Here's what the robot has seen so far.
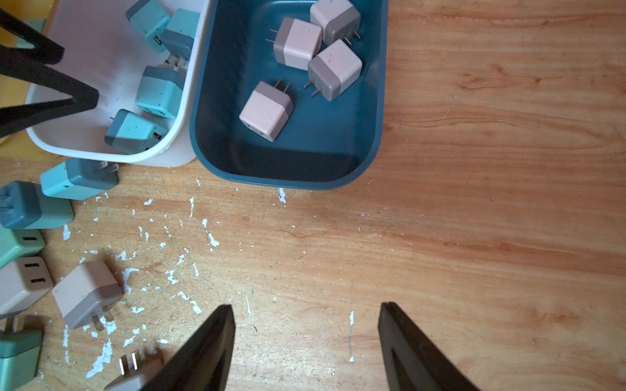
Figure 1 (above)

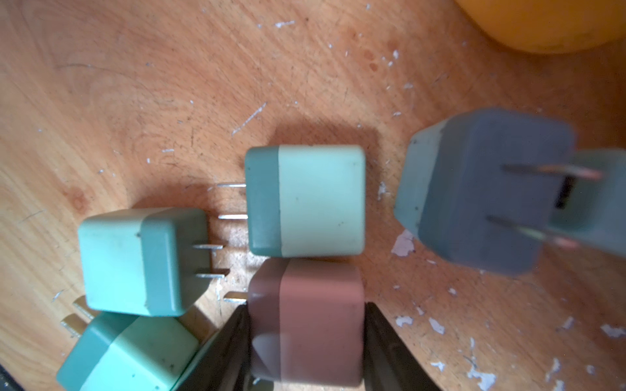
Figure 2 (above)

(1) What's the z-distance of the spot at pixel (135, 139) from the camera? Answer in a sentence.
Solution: The depth is 4.4 inches.
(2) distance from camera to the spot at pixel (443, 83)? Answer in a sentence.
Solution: Its depth is about 3.8 inches.
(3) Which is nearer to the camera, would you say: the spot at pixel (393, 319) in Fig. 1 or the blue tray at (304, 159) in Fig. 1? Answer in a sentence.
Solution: The spot at pixel (393, 319) in Fig. 1 is closer.
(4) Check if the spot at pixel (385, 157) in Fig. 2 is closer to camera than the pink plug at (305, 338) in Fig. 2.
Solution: no
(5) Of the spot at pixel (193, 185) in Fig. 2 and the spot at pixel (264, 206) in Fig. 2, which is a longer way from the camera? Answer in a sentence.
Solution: It's the spot at pixel (193, 185) in Fig. 2.
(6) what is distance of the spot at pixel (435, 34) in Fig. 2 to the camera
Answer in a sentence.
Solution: It's about 3.8 inches away.
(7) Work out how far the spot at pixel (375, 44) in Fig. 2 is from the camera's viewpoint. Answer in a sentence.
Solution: Its depth is about 3.9 inches.
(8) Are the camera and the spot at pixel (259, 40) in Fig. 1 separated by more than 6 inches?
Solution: yes
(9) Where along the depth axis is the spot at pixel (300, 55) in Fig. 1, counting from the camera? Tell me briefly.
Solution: Estimated at 9.3 inches.
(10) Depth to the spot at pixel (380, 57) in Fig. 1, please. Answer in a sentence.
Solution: The depth is 7.4 inches.
